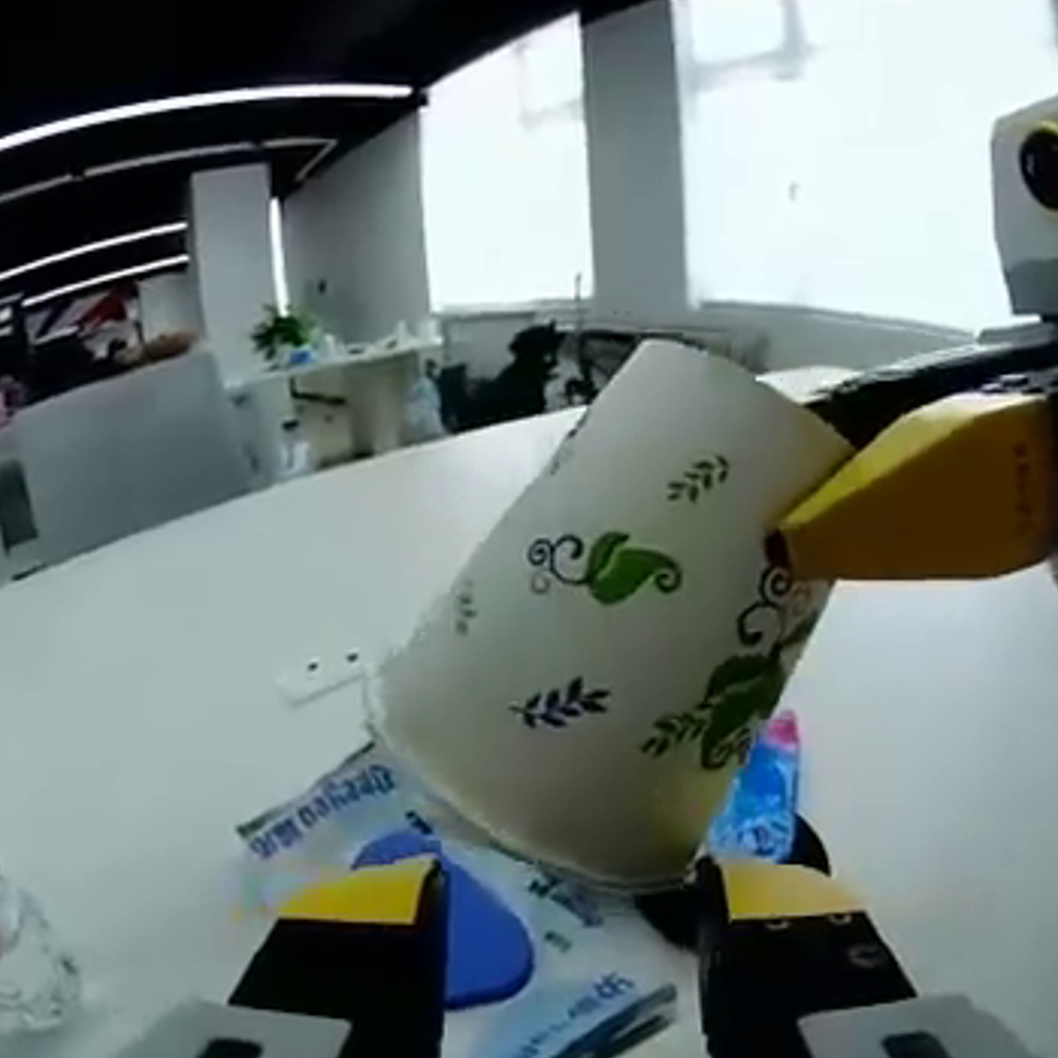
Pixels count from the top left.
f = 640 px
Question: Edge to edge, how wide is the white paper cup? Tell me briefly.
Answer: Maybe 55 mm.

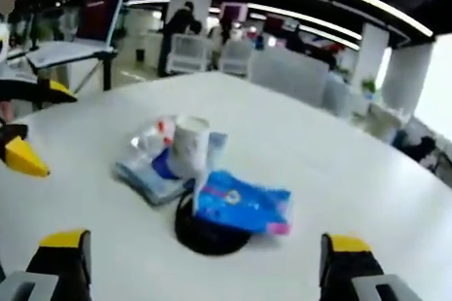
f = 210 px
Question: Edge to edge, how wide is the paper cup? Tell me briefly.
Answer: Maybe 55 mm.

